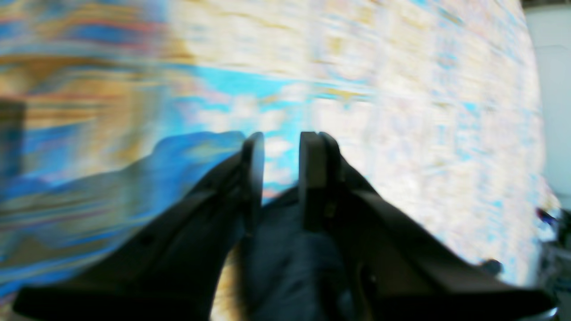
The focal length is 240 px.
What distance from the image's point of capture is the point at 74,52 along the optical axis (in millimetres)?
101

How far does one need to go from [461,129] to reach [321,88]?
0.271 meters

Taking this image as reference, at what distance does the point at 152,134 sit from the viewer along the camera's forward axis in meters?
0.120

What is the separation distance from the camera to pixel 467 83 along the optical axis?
0.346m

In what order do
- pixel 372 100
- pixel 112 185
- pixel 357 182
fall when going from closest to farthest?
1. pixel 357 182
2. pixel 112 185
3. pixel 372 100

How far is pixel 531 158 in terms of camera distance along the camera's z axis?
575 mm

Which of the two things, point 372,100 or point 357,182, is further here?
point 372,100

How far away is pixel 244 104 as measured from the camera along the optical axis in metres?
0.148

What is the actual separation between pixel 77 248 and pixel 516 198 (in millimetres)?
724

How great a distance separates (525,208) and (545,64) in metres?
0.337

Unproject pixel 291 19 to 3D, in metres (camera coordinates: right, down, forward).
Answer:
(0.001, -0.097, 0.164)

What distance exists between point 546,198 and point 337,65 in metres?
0.915

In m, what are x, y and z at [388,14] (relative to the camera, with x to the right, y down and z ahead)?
(0.093, -0.140, 0.228)

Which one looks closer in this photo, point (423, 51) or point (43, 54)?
point (43, 54)

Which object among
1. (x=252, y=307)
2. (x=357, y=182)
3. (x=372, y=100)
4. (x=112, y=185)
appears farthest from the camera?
(x=372, y=100)

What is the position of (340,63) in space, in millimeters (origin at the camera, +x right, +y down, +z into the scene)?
(40, -79, 193)

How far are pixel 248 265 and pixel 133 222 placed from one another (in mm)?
71

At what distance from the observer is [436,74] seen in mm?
288

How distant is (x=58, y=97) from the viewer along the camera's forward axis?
9.9cm

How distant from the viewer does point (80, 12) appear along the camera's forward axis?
0.101 m

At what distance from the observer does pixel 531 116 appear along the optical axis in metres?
0.561

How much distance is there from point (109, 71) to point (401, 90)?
0.240m

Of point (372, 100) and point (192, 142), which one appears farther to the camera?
point (372, 100)
